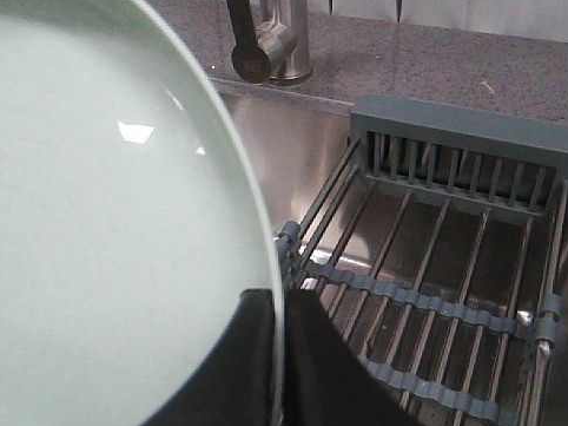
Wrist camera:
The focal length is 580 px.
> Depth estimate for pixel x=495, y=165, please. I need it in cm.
46.7 centimetres
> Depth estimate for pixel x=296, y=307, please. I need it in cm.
10.6 centimetres
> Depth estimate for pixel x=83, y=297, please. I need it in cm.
16.1 centimetres
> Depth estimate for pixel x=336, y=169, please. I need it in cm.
49.5 centimetres
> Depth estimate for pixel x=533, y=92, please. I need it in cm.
50.4 centimetres
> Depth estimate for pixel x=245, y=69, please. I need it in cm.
51.1 centimetres
